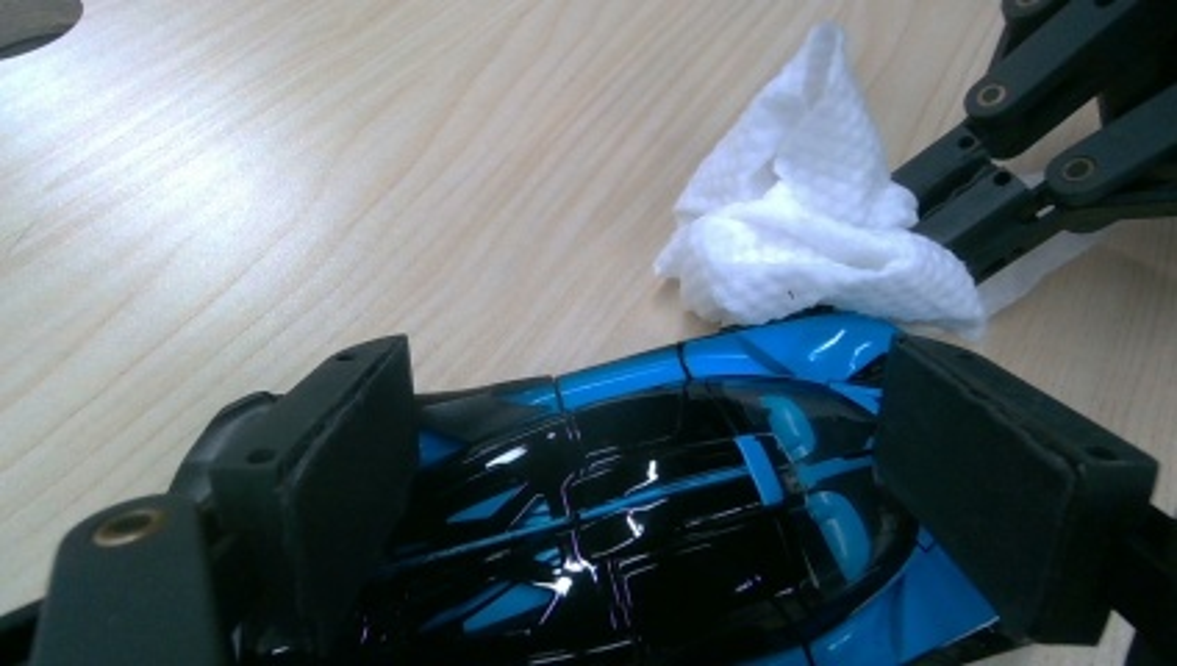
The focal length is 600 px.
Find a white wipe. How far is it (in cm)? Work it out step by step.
Location: (789, 242)
Endpoints: (680, 292), (889, 182)
Span in pixels = sqrt((889 - 680)^2 + (292 - 182)^2) = 236 px
True span ≈ 4.8 cm
Distance = focal length * true span / span in pixels = 600 * 4.8 / 236 = 12.2 cm
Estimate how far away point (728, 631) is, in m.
0.077
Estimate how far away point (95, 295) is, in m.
0.148
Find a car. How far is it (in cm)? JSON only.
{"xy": [656, 520], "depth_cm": 8.0}
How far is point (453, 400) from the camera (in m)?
0.096
